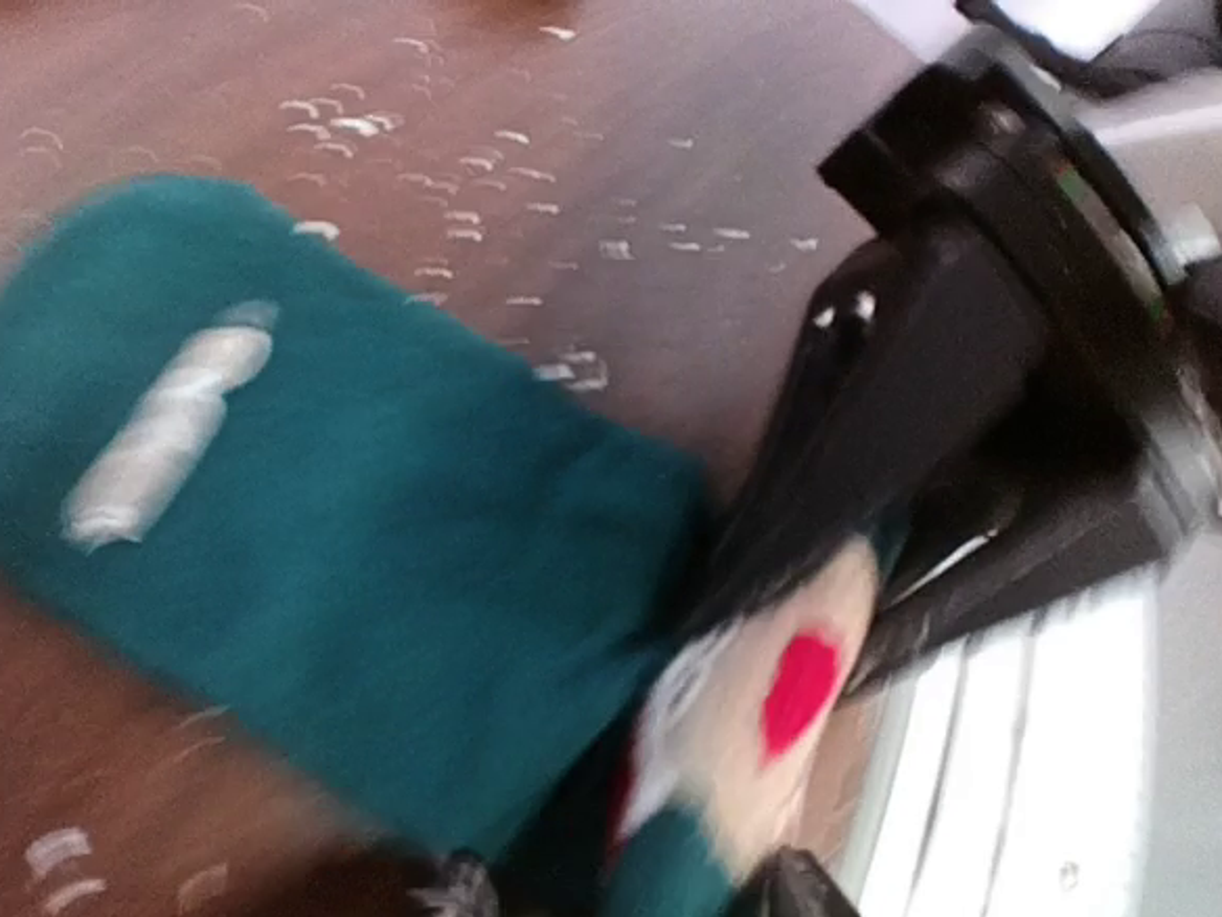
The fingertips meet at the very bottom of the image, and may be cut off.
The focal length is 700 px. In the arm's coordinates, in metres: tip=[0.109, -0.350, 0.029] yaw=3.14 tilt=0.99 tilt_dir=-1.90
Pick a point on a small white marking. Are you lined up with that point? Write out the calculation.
Small white marking: at (88, 888)
Spot straight below the gripper: (632, 882)
Error right in the image: about -0.082 m
Error up in the image: about -0.012 m
Image right, in the arm's axes = (cos(yaw), sin(yaw)) = (cos(3.14), sin(3.14)) = (-1.000, 0.002)
Image up, in the arm's axes = (-sin(yaw), cos(yaw)) = (-0.002, -1.000)
Move = error right * image right + error up * image up = -0.082 * (-1.000, 0.002) + (-0.012) * (-0.002, -1.000) = (0.082, 0.012) m
Target = tip + move = (0.109, -0.350) + (0.082, 0.012) = (0.191, -0.338) m
Distance to move = sqrt(0.082^2 + 0.012^2) = 0.083 m
Lined up (within 0.02 m)? 0.083 >= 0.02, so no
